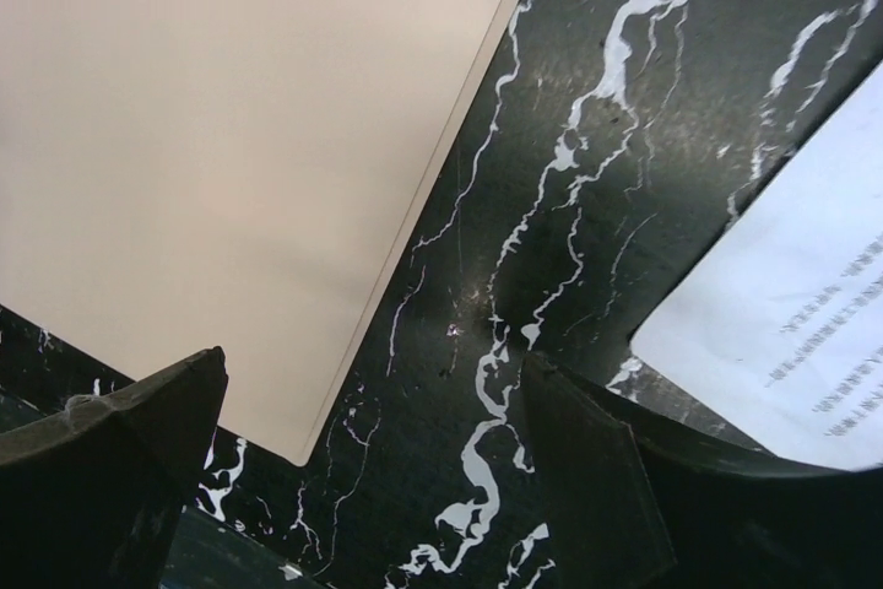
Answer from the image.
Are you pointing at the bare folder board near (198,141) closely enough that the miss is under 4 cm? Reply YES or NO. NO
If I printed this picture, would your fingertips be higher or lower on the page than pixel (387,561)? higher
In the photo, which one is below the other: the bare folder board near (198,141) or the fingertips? the fingertips
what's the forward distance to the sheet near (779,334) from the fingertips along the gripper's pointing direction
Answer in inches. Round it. 1
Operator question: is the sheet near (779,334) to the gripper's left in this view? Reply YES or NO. NO
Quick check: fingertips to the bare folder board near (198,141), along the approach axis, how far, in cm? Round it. 13
